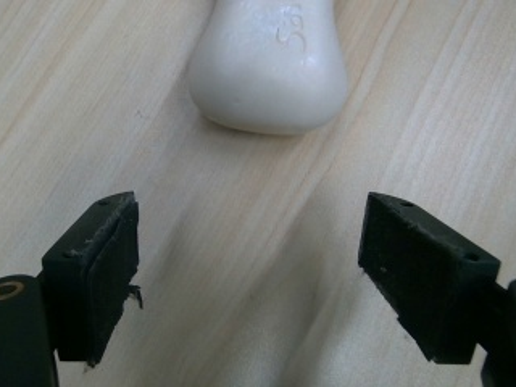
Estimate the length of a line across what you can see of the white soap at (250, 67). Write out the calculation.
Actual size: about 5.1 cm
Edge pixels: (187, 67), (344, 67)
Apparent size = 344 - 187 = 157 px
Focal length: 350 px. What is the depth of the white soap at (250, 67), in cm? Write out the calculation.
Distance from the camera = focal length * actual size / apparent size = 350 * 5.1 / 157 = 11.4 cm
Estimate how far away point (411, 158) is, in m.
0.13
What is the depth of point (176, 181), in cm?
13.1
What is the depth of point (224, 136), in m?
0.13
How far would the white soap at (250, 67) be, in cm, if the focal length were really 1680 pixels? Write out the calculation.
Distance from the camera = focal length * actual size / apparent size = 1680 * 5.1 / 157 = 54.6 cm
